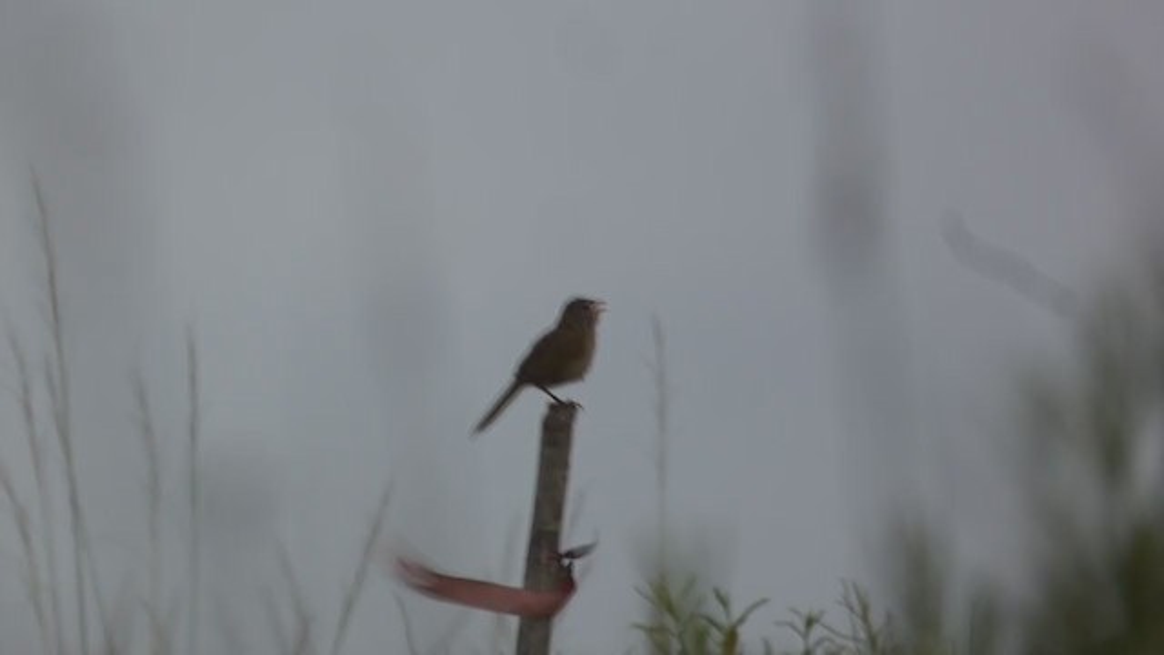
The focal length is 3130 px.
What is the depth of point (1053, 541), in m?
1.874
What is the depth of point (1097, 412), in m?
1.842
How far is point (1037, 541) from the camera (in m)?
1.880
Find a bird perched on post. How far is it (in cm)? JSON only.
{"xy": [555, 355], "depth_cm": 324.9}
